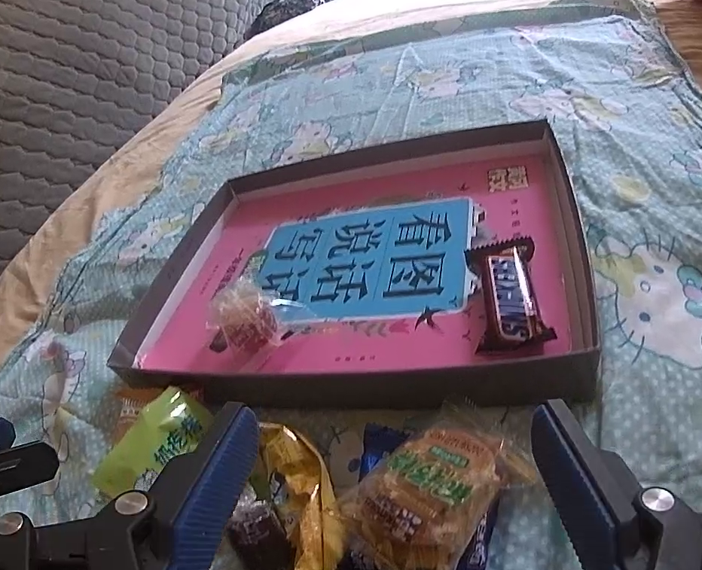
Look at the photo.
How far into the scene is the brown chocolate bar @ (x=509, y=303), counting from the camera in cm?
21.9
Estimate depth: the gold wrapper @ (x=317, y=528). (Unit: cm)
17.2
how far away is the surface at (x=564, y=187) from the camera in this shot
(Unit: cm)
27.1
For this photo, is the surface at (x=354, y=332) or the surface at (x=206, y=291) closer to the camera?
surface at (x=354, y=332)
I need to know which is nearer the camera, the surface at (x=581, y=141) or the surface at (x=428, y=333).
surface at (x=428, y=333)
Say how far the surface at (x=112, y=221) is from the gold wrapper @ (x=317, y=528). (Unit: cm)
49.6
Between the surface at (x=354, y=332) and the brown chocolate bar @ (x=509, y=303), how far is it in cm?
9.4
